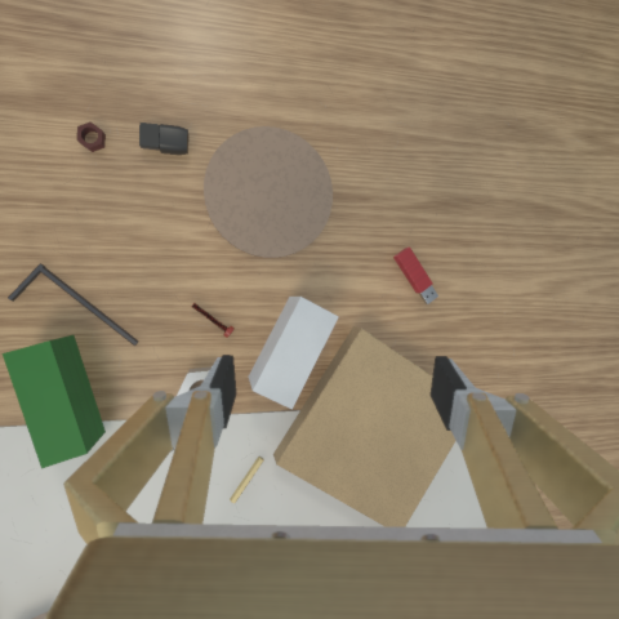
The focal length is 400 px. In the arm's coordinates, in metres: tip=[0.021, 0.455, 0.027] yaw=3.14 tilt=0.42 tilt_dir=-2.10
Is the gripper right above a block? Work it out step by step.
Block: pixel (292, 351)
Where the gripper would land: (295, 348)
Gap right in the image: about -0.002 m
Gap up in the image: about -0.002 m
Image right, in the arm's axes = (cos(yaw), sin(yaw)) = (cos(3.14), sin(3.14)) = (-1.000, 0.002)
Image up, in the arm's axes = (-sin(yaw), cos(yaw)) = (-0.002, -1.000)
Move = gap right * image right + gap up * image up = -0.002 * (-1.000, 0.002) + (-0.002) * (-0.002, -1.000) = (0.002, 0.002) m
Target = tip + move = (0.021, 0.455) + (0.002, 0.002) = (0.023, 0.457) m
Distance to move = sqrt(0.002^2 + 0.002^2) = 0.003 m
Lined up (within 0.02 m)? 0.003 < 0.02, so yes
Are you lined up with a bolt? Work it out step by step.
Bolt: pixel (214, 320)
Where the gripper would land: (295, 348)
Gap right in the image: about -0.054 m
Gap up in the image: about 0.017 m
Image right, in the arm's axes = (cos(yaw), sin(yaw)) = (cos(3.14), sin(3.14)) = (-1.000, 0.002)
Image up, in the arm's axes = (-sin(yaw), cos(yaw)) = (-0.002, -1.000)
Move = gap right * image right + gap up * image up = -0.054 * (-1.000, 0.002) + 0.017 * (-0.002, -1.000) = (0.054, -0.017) m
Target = tip + move = (0.021, 0.455) + (0.054, -0.017) = (0.075, 0.438) m
Distance to move = sqrt(0.054^2 + (-0.017)^2) = 0.057 m
Lined up (within 0.02 m)? 0.057 >= 0.02, so no
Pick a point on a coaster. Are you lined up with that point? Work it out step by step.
Coaster: pixel (267, 191)
Where the gripper would land: (295, 348)
Gap right in the image: about -0.013 m
Gap up in the image: about 0.115 m
Image right, in the arm's axes = (cos(yaw), sin(yaw)) = (cos(3.14), sin(3.14)) = (-1.000, 0.002)
Image up, in the arm's axes = (-sin(yaw), cos(yaw)) = (-0.002, -1.000)
Move = gap right * image right + gap up * image up = -0.013 * (-1.000, 0.002) + 0.115 * (-0.002, -1.000) = (0.013, -0.115) m
Target = tip + move = (0.021, 0.455) + (0.013, -0.115) = (0.034, 0.340) m
Distance to move = sqrt(0.013^2 + (-0.115)^2) = 0.116 m
Lined up (within 0.02 m)? 0.116 >= 0.02, so no
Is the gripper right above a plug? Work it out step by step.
Plug: pixel (415, 275)
Where the gripper would land: (295, 348)
Gap right in the image: about 0.107 m
Gap up in the image: about 0.052 m
Image right, in the arm's axes = (cos(yaw), sin(yaw)) = (cos(3.14), sin(3.14)) = (-1.000, 0.002)
Image up, in the arm's axes = (-sin(yaw), cos(yaw)) = (-0.002, -1.000)
Move = gap right * image right + gap up * image up = 0.107 * (-1.000, 0.002) + 0.052 * (-0.002, -1.000) = (-0.107, -0.052) m
Target = tip + move = (0.021, 0.455) + (-0.107, -0.052) = (-0.086, 0.403) m
Distance to move = sqrt((-0.107)^2 + (-0.052)^2) = 0.119 m
Lined up (within 0.02 m)? 0.119 >= 0.02, so no
